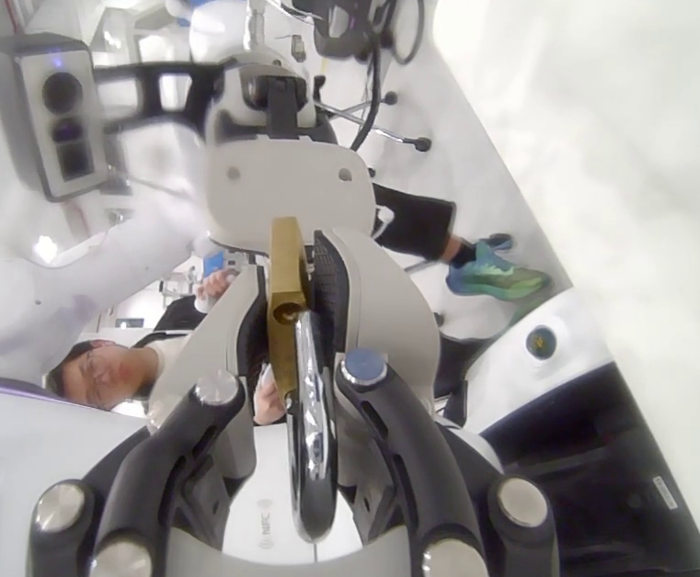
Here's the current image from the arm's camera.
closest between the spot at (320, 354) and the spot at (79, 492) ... spot at (79, 492)
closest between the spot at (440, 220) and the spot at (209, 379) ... spot at (209, 379)
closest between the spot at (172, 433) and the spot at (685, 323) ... spot at (172, 433)
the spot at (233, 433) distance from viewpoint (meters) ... 0.078
